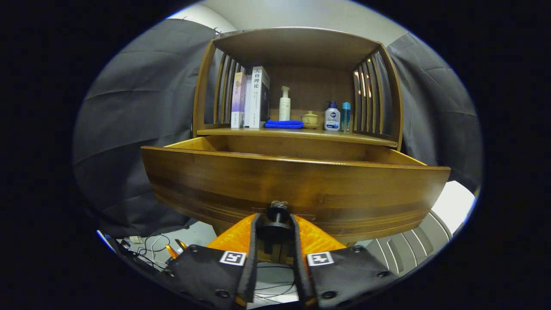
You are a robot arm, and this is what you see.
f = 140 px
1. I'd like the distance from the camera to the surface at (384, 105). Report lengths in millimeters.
301 millimeters
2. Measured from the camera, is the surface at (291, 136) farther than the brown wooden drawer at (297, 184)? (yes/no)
yes
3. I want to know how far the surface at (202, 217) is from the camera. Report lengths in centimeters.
17.8 centimeters
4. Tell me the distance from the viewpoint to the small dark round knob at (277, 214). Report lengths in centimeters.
13.9 centimeters
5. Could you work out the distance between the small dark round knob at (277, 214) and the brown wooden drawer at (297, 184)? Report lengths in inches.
1.7 inches
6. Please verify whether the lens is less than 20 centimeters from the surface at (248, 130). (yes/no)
no
